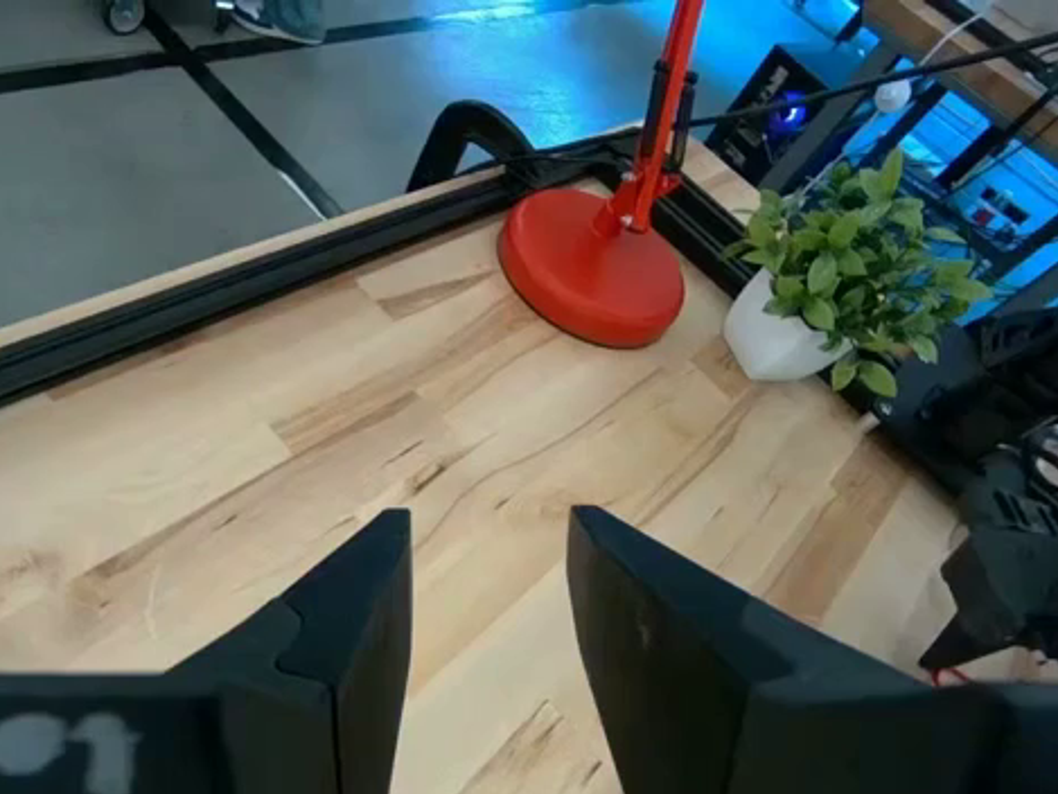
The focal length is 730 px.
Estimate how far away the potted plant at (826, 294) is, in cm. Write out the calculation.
Actual size ≈ 14.6 cm
Edge pixels: (738, 356), (923, 228)
Size in pixels = √((923 - 738)² + (356 - 228)²) = 225 px
Depth = focal length × actual size / size in pixels = 730 × 14.6 / 225 = 47.4 cm
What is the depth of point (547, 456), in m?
0.450
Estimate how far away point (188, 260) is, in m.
1.610
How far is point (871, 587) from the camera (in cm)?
47.7
